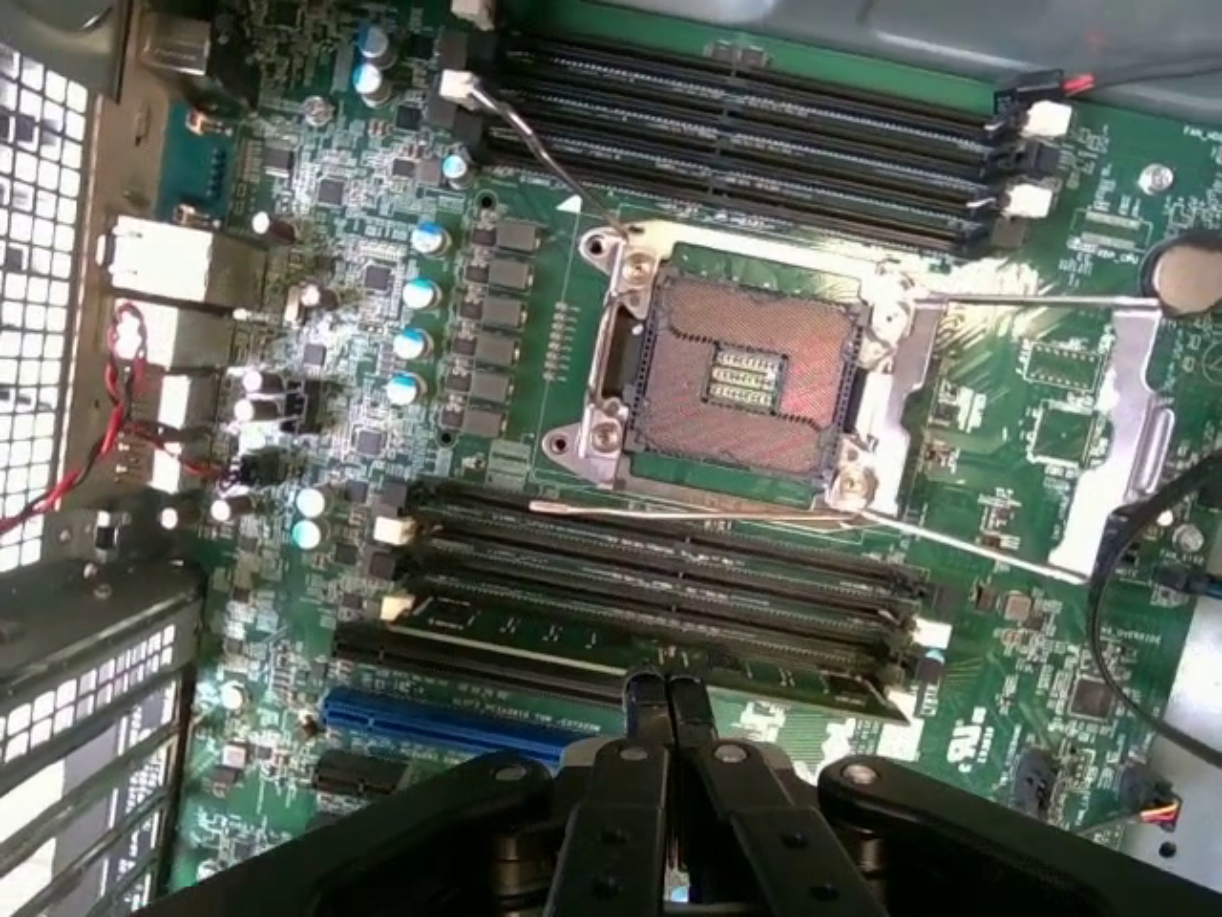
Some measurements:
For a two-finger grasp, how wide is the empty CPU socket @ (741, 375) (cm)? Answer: ~5.8 centimetres
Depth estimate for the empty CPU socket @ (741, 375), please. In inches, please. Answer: ~8.2 inches
